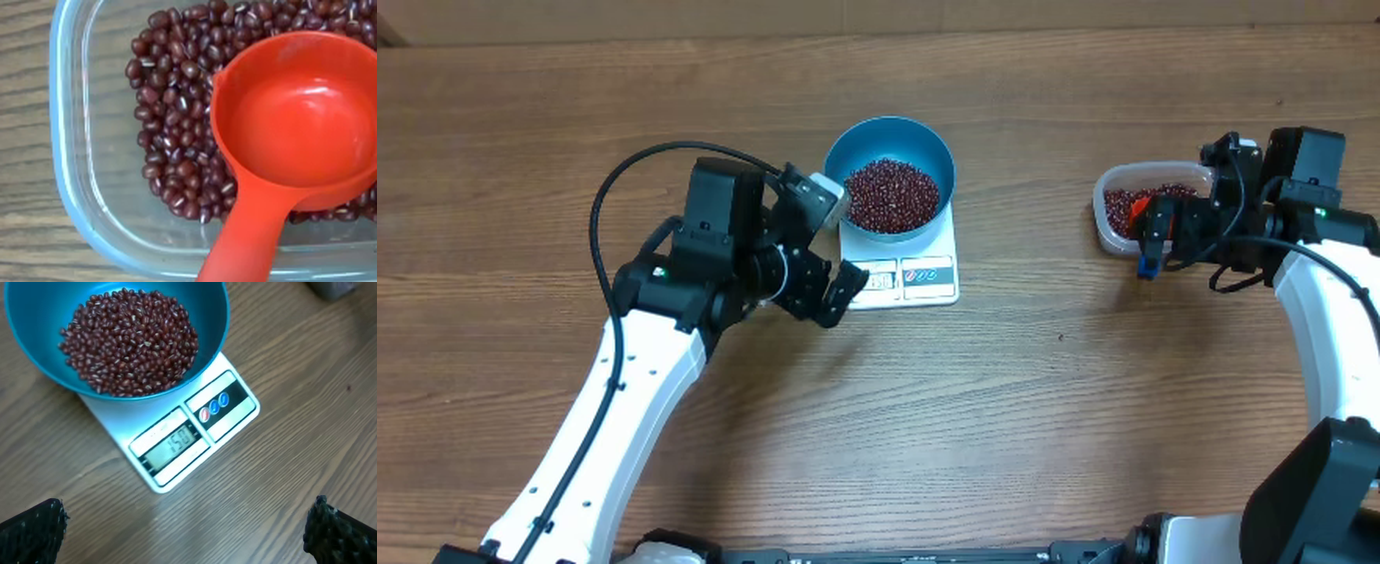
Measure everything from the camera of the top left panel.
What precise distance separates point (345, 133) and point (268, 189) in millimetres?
44

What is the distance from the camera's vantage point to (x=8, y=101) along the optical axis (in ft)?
0.837

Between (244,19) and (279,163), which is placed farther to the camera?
(244,19)

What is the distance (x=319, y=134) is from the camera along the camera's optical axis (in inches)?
6.95

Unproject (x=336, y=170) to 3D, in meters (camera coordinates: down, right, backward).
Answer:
(0.010, 0.051, -0.169)

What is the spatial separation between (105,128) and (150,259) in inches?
2.00

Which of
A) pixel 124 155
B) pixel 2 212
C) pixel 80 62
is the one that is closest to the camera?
pixel 80 62

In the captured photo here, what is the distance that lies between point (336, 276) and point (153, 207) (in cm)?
7.9

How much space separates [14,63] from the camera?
0.838 feet

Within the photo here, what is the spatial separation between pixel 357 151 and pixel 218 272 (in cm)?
6.8

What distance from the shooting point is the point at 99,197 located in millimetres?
166

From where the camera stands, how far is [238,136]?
0.571 feet

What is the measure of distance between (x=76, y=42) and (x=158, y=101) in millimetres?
43

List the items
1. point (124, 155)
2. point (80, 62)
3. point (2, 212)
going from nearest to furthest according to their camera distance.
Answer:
point (80, 62), point (124, 155), point (2, 212)

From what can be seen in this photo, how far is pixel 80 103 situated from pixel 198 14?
6.2 centimetres

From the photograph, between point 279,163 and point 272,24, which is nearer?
point 279,163

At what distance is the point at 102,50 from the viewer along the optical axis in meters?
0.179

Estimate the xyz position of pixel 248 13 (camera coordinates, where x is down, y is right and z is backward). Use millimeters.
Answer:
(-50, 24, -196)

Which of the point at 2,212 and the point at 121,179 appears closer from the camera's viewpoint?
the point at 121,179

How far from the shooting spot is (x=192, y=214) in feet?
0.638

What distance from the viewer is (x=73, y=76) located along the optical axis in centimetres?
16.7

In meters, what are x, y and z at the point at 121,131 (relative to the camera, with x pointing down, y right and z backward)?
(-0.003, -0.024, -0.191)

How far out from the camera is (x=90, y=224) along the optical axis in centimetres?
15.8
